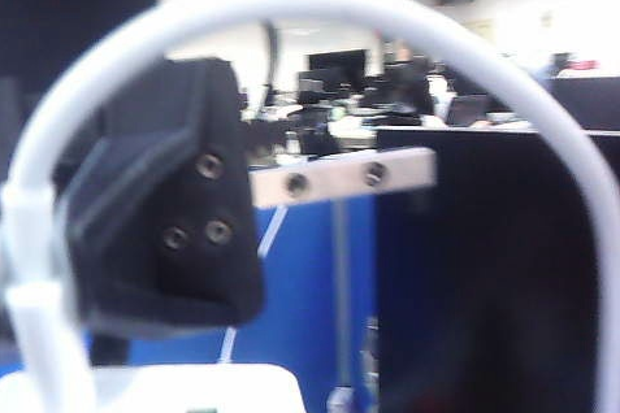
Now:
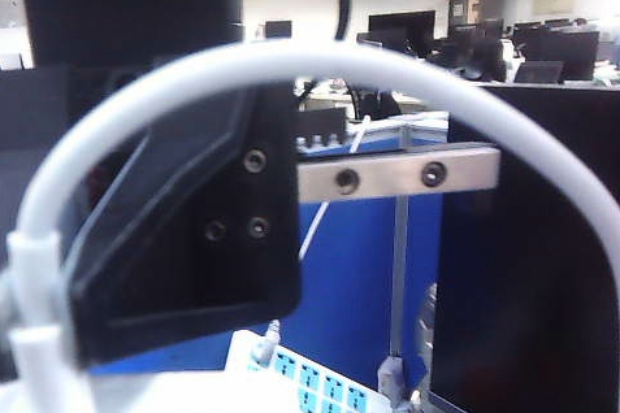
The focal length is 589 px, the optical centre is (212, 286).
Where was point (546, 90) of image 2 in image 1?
[462, 133]
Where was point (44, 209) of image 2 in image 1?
moved
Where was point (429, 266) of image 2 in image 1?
[371, 297]
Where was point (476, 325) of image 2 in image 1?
[415, 355]
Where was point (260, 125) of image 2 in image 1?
moved
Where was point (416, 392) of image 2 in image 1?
out of view
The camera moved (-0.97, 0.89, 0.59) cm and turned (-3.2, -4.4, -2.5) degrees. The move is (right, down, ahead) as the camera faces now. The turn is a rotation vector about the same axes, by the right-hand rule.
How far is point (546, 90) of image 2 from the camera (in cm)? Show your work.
Match in image 1: (462, 133)
Lens distortion: small
With the camera's turn undone = (462, 133) rotated by (3.2, 4.4, 2.5) degrees = (530, 104)
Parallax in x = 530 - 546 = -16 px
Pixels from centre = 530 - 212 = 318 px
Depth = (focal length · move right - pixels from centre · move ahead) / parallax = (589 · (-0.97) - 318 · 0.59) / (-16) = (-571.33 - 187.62) / (-16) = -758.95 / (-16) = 47.4 cm
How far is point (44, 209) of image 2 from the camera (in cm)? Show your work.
Match in image 1: it moved, so can't triangulate
Depth by eye ≈ 8.3 cm
